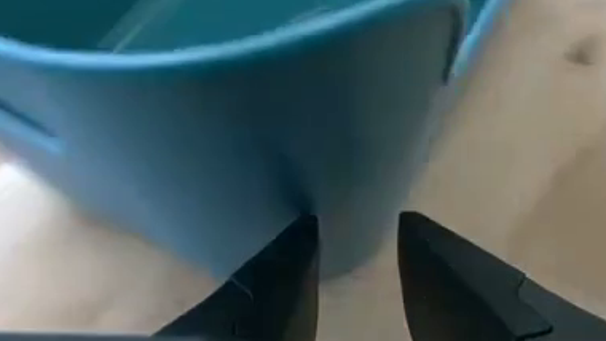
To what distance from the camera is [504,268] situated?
78 mm

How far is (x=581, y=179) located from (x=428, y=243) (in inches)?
4.71

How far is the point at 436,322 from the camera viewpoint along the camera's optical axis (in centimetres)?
8.1

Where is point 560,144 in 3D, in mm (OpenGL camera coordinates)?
(94, 10, -188)

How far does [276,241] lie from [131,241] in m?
0.114

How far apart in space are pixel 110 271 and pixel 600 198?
17.0 cm

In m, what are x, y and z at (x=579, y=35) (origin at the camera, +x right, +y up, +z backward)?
(0.119, 0.058, -0.217)

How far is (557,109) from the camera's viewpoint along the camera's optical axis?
0.197m

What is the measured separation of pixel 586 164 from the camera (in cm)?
18.2

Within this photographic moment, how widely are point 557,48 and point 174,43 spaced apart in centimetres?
16.6

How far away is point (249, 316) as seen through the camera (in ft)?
0.207

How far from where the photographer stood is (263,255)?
8.2 cm

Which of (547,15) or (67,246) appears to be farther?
(547,15)

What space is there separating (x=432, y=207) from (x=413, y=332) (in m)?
0.093

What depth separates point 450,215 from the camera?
0.178 metres

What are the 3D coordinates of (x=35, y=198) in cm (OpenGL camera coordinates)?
(-10.5, -1.1, -20.3)

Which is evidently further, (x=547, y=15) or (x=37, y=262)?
(x=547, y=15)

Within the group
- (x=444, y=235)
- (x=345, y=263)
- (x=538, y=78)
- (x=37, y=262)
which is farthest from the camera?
(x=538, y=78)

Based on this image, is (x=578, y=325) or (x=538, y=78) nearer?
(x=578, y=325)

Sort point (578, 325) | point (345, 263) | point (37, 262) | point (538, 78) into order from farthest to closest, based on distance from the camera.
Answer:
point (538, 78) → point (37, 262) → point (345, 263) → point (578, 325)

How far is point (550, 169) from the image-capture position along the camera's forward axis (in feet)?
0.601

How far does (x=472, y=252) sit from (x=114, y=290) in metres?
0.133

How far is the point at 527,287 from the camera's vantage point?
0.235 ft
